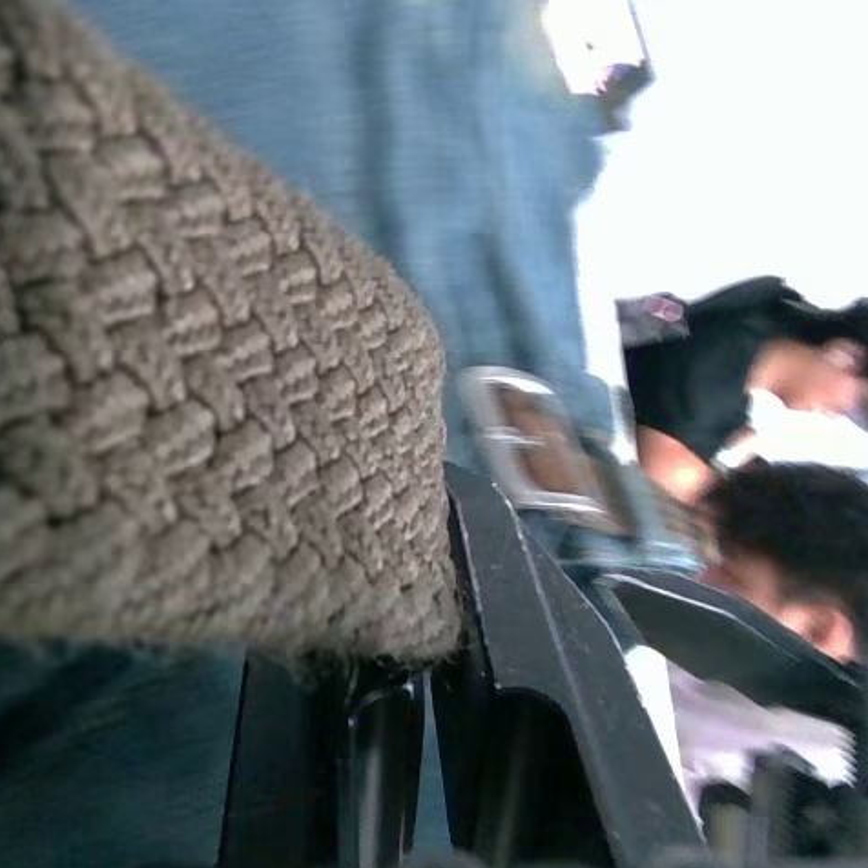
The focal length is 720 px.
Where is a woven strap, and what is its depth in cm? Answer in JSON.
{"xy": [232, 460], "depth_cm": 5.3}
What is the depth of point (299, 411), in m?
0.058
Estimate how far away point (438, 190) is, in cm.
19.6
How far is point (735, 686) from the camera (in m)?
0.196
